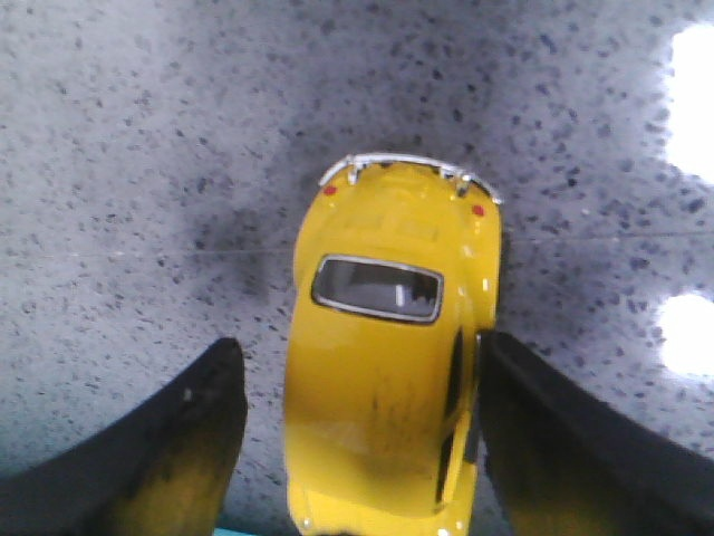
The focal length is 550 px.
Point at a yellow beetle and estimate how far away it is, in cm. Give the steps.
Pixel: (397, 248)
Opposite edges: (290, 340), (475, 352)
Apparent size = √((475 - 290)² + (352 - 340)²) = 185 px
Physical size ≈ 3.7 cm
Distance from the camera = focal length × physical size / apparent size = 550 × 3.7 / 185 = 11.0 cm
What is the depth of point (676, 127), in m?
0.11
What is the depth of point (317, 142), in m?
0.13
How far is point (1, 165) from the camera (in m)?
0.17
